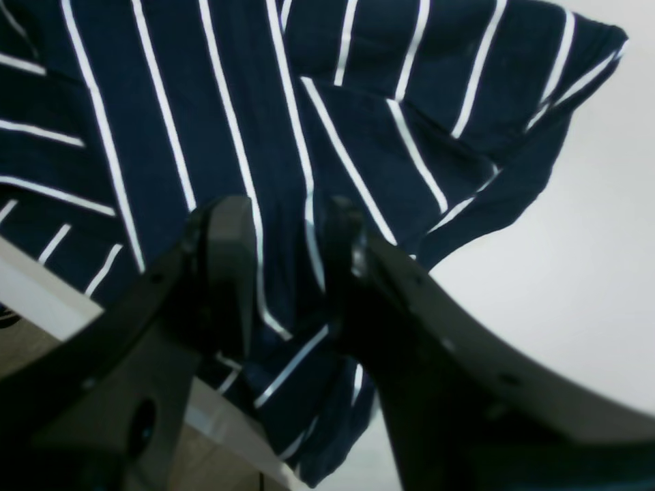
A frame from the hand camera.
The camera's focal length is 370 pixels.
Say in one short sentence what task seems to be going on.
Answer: The gripper seems to be handling or folding a piece of cloth.
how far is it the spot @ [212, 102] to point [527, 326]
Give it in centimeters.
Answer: 19.9 cm
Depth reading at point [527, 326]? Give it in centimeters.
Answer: 21.1 cm
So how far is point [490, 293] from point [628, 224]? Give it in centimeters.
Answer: 8.2 cm
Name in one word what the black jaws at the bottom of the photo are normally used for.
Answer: Gripping
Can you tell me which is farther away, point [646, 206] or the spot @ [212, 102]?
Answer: Point [646, 206]
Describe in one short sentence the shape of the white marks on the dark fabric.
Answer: They are long, thin stripes.
